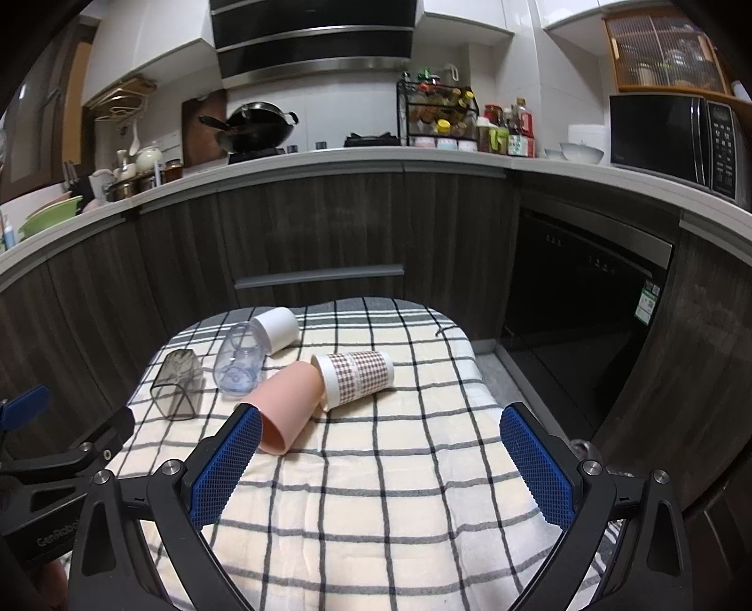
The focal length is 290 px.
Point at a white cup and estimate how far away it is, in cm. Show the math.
Position in the image: (275, 327)
Opposite edges: (267, 311), (286, 346)
Size in the image = √((286 - 267)² + (346 - 311)²) = 40 px
True size ≈ 6.5 cm
Distance = focal length × true size / size in the image = 290 × 6.5 / 40 = 47.1 cm
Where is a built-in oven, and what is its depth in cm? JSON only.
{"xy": [588, 278], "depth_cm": 58.6}
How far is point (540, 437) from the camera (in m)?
0.079
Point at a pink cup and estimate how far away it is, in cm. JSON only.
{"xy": [285, 399], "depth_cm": 29.0}
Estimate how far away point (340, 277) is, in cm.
94.8
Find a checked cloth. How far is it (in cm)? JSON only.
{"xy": [398, 501], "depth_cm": 24.4}
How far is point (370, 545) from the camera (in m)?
0.203
